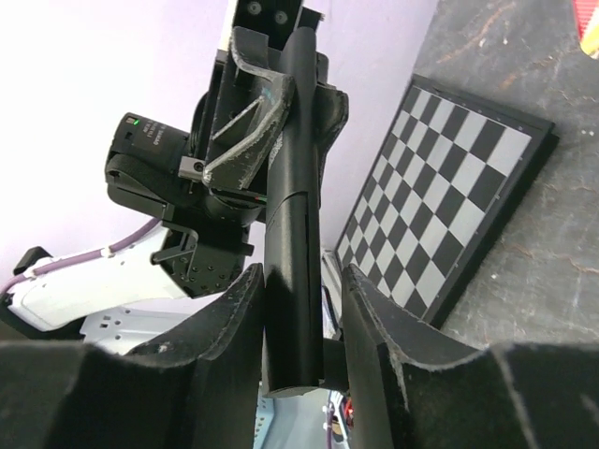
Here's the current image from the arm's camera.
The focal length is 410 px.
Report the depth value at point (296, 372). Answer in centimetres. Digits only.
11.7
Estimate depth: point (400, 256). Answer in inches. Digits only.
18.4
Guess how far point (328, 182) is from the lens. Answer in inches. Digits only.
29.9
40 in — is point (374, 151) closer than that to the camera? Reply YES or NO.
YES.
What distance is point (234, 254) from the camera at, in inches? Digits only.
13.2
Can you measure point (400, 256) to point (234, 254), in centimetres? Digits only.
21.6
